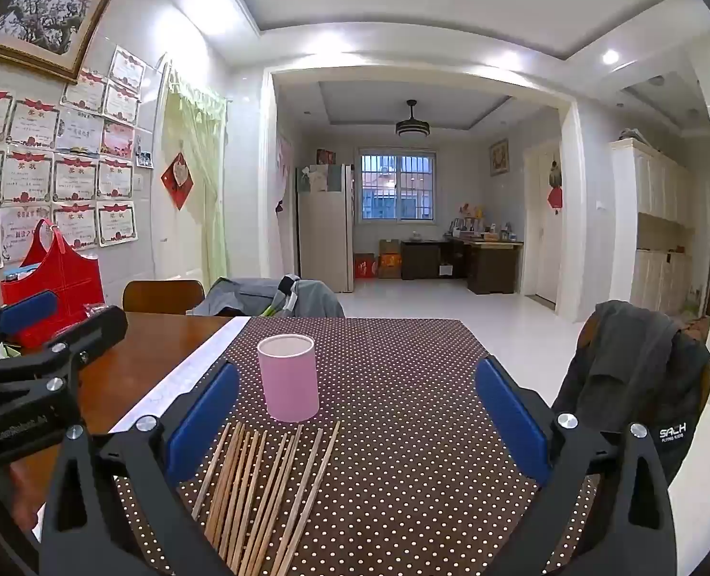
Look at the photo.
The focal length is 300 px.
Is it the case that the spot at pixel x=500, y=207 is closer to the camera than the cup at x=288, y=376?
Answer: nope
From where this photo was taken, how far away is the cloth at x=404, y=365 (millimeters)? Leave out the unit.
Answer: 562
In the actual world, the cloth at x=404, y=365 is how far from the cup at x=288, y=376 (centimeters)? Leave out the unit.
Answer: 25.8
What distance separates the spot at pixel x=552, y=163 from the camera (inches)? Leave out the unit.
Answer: 109.1
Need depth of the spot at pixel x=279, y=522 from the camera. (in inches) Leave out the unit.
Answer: 8.9
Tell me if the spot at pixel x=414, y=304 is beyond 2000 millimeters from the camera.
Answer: yep
